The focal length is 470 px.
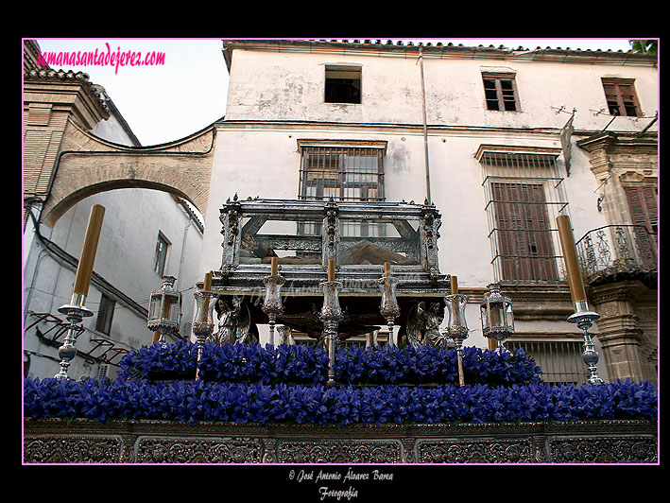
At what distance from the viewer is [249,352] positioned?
3.90 meters

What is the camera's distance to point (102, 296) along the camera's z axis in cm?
1191

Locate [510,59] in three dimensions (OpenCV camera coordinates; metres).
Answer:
(4.87, -5.32, 13.02)

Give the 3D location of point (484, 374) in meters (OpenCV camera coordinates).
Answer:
(1.29, 1.07, 4.07)

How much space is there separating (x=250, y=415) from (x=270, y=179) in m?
8.25

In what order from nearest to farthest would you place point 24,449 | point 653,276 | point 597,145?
1. point 24,449
2. point 653,276
3. point 597,145

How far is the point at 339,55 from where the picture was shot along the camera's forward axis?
12.9 meters

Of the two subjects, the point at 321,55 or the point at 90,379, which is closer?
the point at 90,379

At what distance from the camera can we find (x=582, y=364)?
9619mm

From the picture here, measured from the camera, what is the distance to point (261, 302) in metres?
4.80

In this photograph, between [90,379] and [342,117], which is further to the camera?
[342,117]

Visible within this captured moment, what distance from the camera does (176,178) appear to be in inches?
429

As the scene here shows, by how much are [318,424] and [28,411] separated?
1.85m

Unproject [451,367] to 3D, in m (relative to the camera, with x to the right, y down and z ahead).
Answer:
(0.98, 0.98, 3.98)

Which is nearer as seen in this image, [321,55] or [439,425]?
[439,425]

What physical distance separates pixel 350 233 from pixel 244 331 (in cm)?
155

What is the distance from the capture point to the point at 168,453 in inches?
119

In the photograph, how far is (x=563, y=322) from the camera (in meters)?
9.76

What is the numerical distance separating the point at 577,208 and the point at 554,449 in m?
9.20

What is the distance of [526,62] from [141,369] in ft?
42.5

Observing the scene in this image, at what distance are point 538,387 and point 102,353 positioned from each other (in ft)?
36.3

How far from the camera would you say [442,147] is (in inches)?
452

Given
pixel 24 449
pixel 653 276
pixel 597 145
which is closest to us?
pixel 24 449
